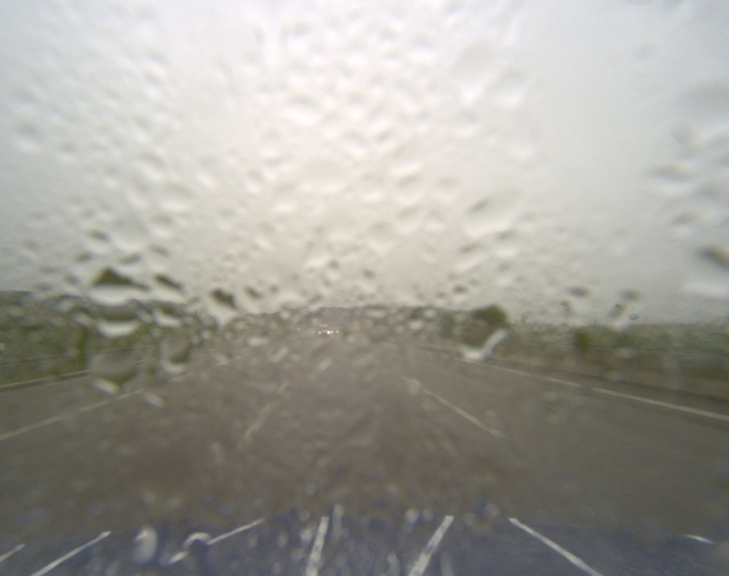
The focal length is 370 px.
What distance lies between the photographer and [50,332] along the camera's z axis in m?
19.4

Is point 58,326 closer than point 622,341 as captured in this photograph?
No

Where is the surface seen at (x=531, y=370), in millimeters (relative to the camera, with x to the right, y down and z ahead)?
(5644, 2911, 13059)

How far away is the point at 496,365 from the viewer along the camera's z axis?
48.9ft

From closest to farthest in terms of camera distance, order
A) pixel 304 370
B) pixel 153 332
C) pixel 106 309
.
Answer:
pixel 304 370 → pixel 106 309 → pixel 153 332

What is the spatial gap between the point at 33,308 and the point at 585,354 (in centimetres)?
2937

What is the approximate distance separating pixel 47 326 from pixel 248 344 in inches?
866

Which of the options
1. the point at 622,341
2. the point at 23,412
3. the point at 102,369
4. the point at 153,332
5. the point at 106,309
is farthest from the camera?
the point at 153,332

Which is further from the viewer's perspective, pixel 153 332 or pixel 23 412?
pixel 153 332

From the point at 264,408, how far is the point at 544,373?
9.31 meters

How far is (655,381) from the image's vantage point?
865 cm

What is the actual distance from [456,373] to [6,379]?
15.9 meters

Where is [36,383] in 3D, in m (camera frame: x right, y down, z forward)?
(-11.85, 3.36, 11.64)

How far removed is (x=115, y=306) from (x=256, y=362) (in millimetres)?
22155

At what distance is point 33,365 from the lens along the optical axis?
12682 millimetres

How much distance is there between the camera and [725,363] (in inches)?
309

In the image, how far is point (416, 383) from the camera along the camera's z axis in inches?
410

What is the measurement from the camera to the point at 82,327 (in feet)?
76.1

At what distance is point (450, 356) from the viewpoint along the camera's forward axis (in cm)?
1980

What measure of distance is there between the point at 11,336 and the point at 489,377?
71.8 ft

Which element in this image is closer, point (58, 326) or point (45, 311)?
point (58, 326)

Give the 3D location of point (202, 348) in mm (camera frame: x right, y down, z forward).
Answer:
(-15534, 5747, 32749)

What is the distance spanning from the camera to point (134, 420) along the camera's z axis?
253 inches
